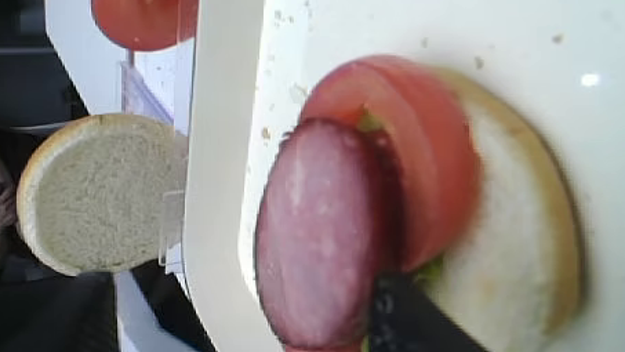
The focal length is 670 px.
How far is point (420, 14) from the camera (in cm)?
17.7
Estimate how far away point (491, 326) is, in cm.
14.4
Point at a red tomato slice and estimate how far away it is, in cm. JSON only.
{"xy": [424, 120], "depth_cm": 14.2}
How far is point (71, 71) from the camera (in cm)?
65.9
